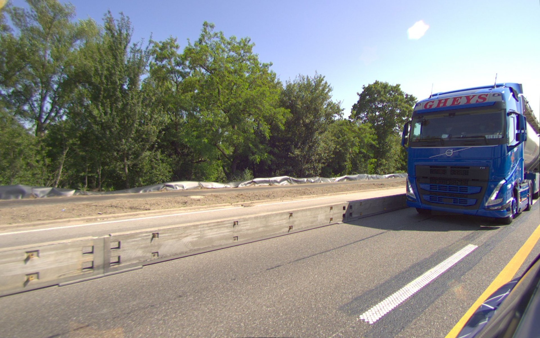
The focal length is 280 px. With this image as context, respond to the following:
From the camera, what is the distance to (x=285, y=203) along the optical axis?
11224 mm

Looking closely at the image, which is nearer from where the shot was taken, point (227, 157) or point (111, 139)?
point (111, 139)

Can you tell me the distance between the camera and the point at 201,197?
36.4 ft

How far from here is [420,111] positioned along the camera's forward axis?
327 inches

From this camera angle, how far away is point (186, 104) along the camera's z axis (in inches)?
790

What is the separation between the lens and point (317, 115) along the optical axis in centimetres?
2153

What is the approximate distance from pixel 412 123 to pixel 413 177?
65.1 inches

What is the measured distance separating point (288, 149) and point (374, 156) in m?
14.3

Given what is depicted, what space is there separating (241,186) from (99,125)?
322 inches

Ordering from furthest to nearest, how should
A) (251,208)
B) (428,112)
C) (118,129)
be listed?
(118,129) > (251,208) > (428,112)

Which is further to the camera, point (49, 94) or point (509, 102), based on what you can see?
point (49, 94)

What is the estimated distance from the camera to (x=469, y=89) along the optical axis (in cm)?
840

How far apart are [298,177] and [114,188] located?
15.0m

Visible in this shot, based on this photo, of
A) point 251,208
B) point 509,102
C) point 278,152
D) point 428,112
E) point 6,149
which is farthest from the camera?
point 278,152

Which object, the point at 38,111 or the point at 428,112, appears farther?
the point at 38,111

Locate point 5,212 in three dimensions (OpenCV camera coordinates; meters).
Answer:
(-6.85, 1.17, 7.33)

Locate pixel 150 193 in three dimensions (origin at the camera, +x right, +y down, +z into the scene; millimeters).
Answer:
(-4864, 1134, 11695)

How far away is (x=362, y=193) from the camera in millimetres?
15209

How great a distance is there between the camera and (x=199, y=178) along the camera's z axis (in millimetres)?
18806

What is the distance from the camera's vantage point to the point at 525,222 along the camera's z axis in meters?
7.66

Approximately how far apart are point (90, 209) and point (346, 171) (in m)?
22.9

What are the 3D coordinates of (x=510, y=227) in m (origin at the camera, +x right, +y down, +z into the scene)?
(6.13, 1.48, 7.00)

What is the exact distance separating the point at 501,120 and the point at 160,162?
1576 cm
